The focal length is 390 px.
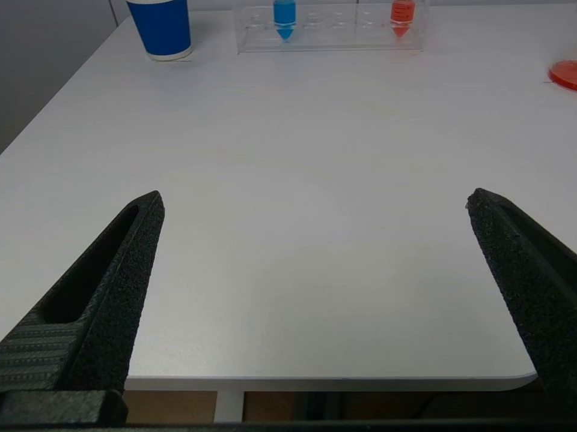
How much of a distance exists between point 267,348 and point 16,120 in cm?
86.1

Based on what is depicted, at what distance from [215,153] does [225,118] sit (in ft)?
0.19

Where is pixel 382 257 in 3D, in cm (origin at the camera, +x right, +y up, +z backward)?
(6.6, -2.9, -27.1)

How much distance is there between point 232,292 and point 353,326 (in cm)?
8.0

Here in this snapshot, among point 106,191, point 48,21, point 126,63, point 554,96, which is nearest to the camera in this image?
point 106,191

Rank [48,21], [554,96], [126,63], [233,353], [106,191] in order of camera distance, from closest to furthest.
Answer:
[233,353]
[106,191]
[554,96]
[126,63]
[48,21]

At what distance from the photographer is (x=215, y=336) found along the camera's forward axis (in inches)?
9.18

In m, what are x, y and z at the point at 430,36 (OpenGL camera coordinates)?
(0.193, 0.246, -0.524)

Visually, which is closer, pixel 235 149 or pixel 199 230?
pixel 199 230

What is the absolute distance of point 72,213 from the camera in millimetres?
313

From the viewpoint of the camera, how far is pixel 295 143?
36.8cm

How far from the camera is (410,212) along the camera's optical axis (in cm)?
30.1

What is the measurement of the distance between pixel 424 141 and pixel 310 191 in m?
0.13

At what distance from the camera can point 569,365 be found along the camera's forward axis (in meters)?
0.08

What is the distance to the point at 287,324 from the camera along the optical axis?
0.24 meters

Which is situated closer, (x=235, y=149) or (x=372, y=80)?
(x=235, y=149)

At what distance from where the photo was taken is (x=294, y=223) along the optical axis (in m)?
0.30

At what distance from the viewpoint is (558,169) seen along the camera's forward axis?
0.33 meters

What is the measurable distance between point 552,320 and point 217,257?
0.22 metres

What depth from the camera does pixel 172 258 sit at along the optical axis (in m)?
0.28

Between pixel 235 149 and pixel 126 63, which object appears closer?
pixel 235 149

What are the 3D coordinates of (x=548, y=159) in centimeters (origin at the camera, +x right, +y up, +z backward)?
(23.2, 5.0, -34.2)

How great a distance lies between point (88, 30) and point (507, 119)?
682mm
